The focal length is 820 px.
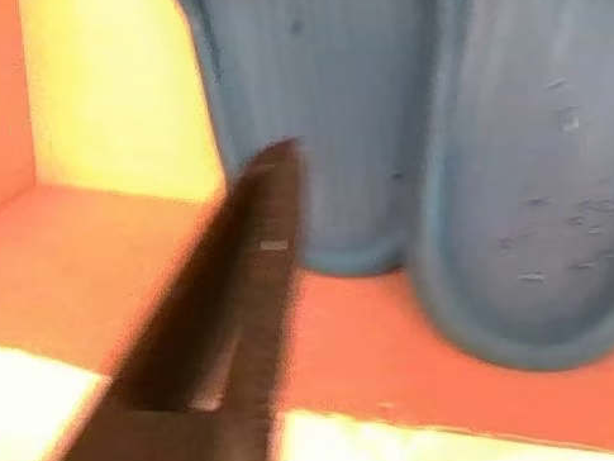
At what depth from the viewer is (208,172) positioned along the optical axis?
14.30 inches

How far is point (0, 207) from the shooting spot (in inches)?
14.55

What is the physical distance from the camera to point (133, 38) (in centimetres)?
35.2

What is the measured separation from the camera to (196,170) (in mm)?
366

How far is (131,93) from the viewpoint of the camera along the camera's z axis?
0.362m

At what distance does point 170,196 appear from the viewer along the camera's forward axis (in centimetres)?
37.3
